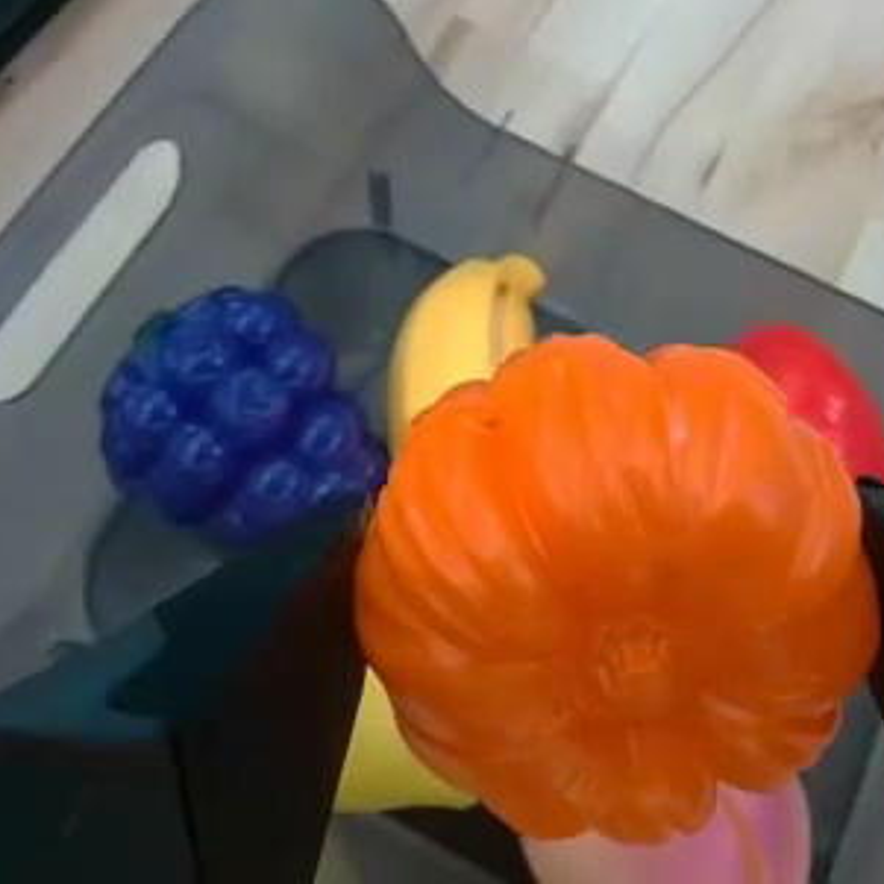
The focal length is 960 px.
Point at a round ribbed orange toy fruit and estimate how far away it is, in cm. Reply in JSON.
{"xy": [618, 600], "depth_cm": 8.0}
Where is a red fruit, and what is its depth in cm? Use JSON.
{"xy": [829, 397], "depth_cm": 18.3}
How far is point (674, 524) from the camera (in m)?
0.079
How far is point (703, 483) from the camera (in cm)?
8.0
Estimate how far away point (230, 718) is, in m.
0.067
